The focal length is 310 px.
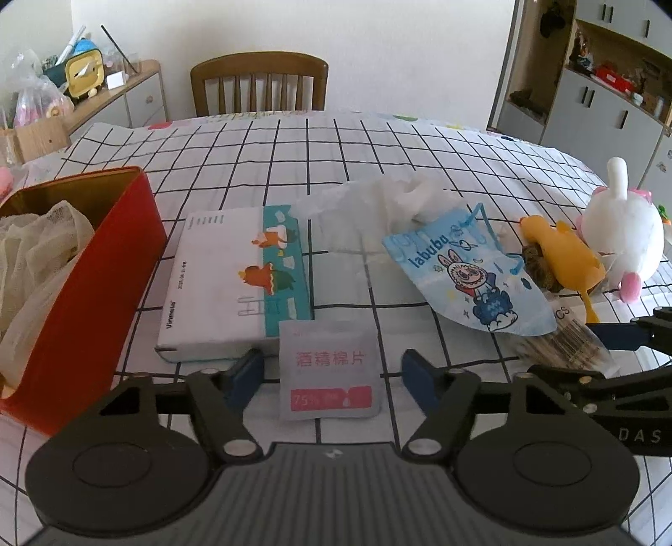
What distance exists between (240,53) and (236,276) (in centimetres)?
94.4

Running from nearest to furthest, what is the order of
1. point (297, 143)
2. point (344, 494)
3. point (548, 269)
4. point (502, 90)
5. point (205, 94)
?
1. point (344, 494)
2. point (548, 269)
3. point (297, 143)
4. point (205, 94)
5. point (502, 90)

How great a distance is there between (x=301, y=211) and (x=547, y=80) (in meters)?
3.025

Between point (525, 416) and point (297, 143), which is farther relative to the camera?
point (297, 143)

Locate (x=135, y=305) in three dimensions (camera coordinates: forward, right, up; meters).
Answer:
(0.180, -0.131, -0.017)

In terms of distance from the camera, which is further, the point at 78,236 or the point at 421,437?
the point at 78,236

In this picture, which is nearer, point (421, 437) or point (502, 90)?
point (421, 437)

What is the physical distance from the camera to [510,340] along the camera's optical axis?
17.9cm

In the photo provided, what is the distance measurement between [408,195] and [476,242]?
59mm

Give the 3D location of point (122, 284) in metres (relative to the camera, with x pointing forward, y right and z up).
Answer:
(0.165, -0.130, -0.003)

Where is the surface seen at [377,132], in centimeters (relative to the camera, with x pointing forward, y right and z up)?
(38.3, 6.0, 19.5)

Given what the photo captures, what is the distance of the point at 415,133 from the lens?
396 millimetres

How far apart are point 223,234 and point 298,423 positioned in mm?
129

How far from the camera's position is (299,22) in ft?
2.524

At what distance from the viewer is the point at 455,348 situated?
0.177 metres

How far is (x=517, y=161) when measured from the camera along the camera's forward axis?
0.380m

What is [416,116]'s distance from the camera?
42.50 inches

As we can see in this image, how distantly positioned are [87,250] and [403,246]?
184mm

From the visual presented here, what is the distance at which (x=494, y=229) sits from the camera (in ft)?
0.846

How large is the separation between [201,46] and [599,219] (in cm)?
114.2

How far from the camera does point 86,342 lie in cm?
12.6

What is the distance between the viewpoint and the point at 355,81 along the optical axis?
3.135 feet

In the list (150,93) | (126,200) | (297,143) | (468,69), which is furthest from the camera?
(468,69)
